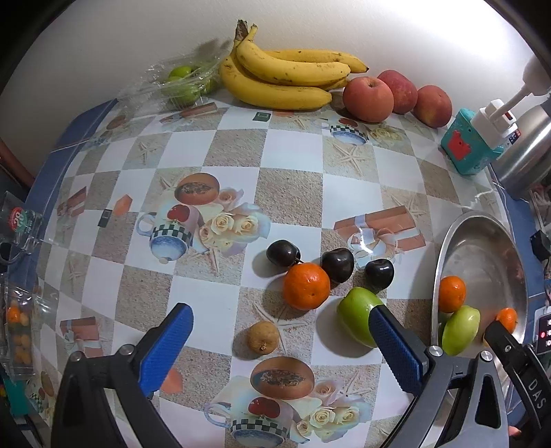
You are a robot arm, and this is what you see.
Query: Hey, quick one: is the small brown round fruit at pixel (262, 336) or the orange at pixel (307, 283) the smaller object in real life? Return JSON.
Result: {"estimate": "small brown round fruit"}
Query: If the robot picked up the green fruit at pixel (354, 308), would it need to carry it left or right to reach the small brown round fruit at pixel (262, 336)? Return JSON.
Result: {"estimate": "left"}
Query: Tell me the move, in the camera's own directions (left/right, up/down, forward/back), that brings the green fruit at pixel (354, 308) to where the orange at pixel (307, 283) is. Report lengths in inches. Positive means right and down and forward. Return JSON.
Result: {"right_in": -1.4, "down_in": -0.7, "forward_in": 0.2}
